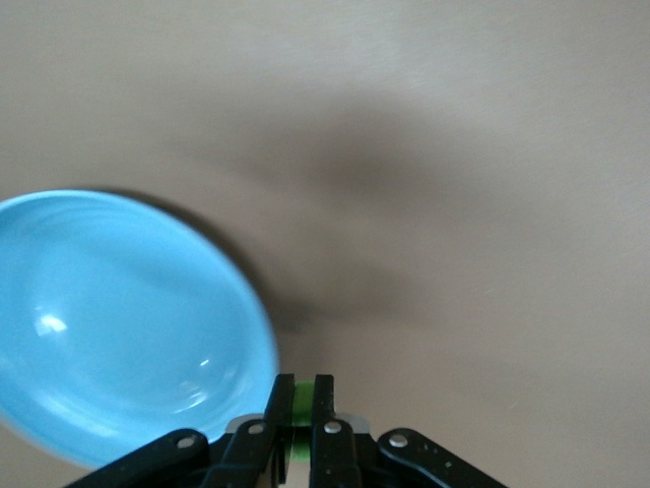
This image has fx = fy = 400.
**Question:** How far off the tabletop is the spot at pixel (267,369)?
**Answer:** 0.9 in.

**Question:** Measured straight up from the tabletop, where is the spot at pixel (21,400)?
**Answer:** 0.7 in.

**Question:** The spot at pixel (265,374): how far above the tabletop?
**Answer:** 0.9 in.

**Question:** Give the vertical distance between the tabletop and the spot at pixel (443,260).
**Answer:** 0.0 in.

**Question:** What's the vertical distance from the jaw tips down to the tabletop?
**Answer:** 3.0 in.

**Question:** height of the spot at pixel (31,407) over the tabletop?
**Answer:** 0.7 in.

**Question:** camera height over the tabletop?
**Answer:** 8.1 in.

